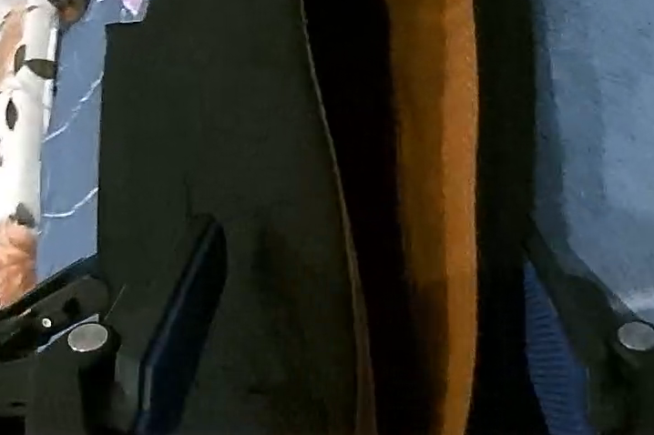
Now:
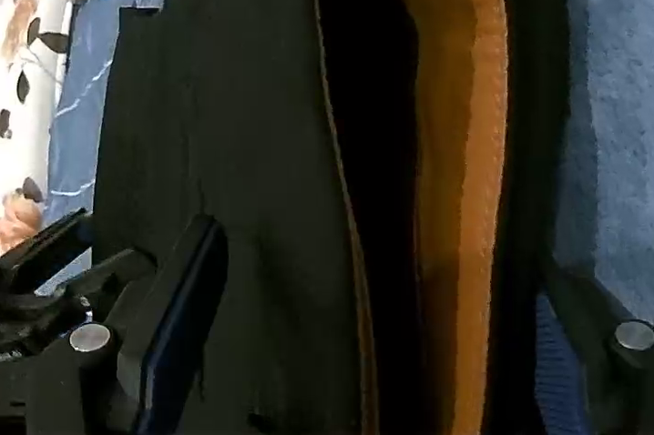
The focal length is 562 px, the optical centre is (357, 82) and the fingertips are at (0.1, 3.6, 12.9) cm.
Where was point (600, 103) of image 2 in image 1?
[558, 58]
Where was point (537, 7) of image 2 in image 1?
out of view
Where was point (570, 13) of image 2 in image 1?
out of view
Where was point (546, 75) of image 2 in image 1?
[507, 37]
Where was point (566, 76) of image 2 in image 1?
[528, 38]
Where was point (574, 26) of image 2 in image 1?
out of view
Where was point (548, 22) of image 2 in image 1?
out of view
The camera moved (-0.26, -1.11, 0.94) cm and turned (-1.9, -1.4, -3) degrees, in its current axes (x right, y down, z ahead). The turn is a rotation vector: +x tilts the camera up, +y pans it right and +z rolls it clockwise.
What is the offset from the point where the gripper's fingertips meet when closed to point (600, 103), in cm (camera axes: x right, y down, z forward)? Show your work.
Match in image 1: (558, 58)
Lens distortion: large, but it mostly cancels out here
Without the rotation = (558, 58) rotated by (1.9, 1.4, 3) degrees = (575, 50)
Shift in y = 50 - 103 = -53 px
Pixels from centre = 50 - 82 = -32 px
Depth = (focal length × move down - pixels from centre × move ahead) / shift = (562 × (-1.11) - (-32) × 0.94) / (-53) = (-623.82 - (-30.08)) / (-53) = -593.74 / (-53) = 11.2 cm
Right of the camera ≈ 5.2 cm
Down from the camera ≈ 0.4 cm
Offset = (right, down, depth) - fingertips = (5.2, 0.4, 11.2) - (0.1, 3.6, 12.9) = (5.1, -3.2, -1.7) cm
If I closed now, would that point be between the fingertips? no
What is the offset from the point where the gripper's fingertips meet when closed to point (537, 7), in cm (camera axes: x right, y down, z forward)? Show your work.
Match in image 1: out of view, so can't triangulate
Depth by eye ≈ 11.8 cm
Right of the camera ≈ 4.0 cm
Down from the camera ≈ -1.6 cm
Offset = (right, down, depth) - fingertips = (4.0, -1.6, 11.8) - (0.1, 3.6, 12.9) = (3.9, -5.2, -1.1) cm
If I closed now, would that point be between the fingertips? no
